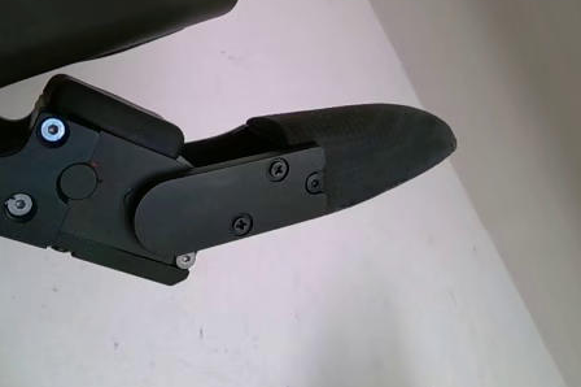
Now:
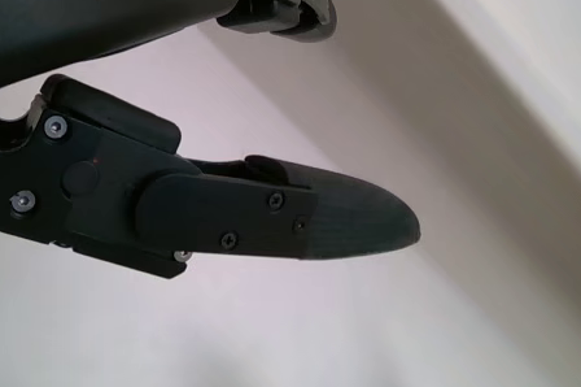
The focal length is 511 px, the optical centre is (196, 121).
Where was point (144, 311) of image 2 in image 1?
[184, 305]
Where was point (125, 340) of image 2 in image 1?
[149, 334]
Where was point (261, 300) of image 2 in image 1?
[323, 341]
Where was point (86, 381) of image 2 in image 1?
[84, 368]
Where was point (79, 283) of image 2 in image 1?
hidden
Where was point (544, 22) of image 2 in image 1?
out of view
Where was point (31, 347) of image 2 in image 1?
[33, 302]
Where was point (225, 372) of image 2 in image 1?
out of view
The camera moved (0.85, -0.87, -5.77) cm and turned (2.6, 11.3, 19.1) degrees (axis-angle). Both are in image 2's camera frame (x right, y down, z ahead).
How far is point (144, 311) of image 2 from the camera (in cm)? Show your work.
Match in image 1: (184, 305)
Lens distortion: small
Corrected for the turn = (184, 305) rotated by (-2.6, -11.3, -19.1) degrees = (150, 344)
Disparity in y = 344 − 311 = 33 px
Pixels from centre = 344 − 121 = 223 px
Depth = (focal length × move down − pixels from centre × move ahead) ÷ disparity = (511 × (-0.87) − 223 × (-5.77)) ÷ 33 = (-444.57 − (-1286.71)) ÷ 33 = 842.14 ÷ 33 = 25.5 cm
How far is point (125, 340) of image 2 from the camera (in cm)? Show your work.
Match in image 1: (149, 334)
Lens distortion: small
Corrected for the turn = (149, 334) rotated by (-2.6, -11.3, -19.1) degrees = (125, 388)
Disparity in y = 388 − 340 = 48 px
Pixels from centre = 388 − 121 = 267 px
Depth = (focal length × move down − pixels from centre × move ahead) ÷ disparity = (511 × (-0.87) − 267 × (-5.77)) ÷ 48 = (-444.57 − (-1540.59)) ÷ 48 = 1096.02 ÷ 48 = 22.8 cm
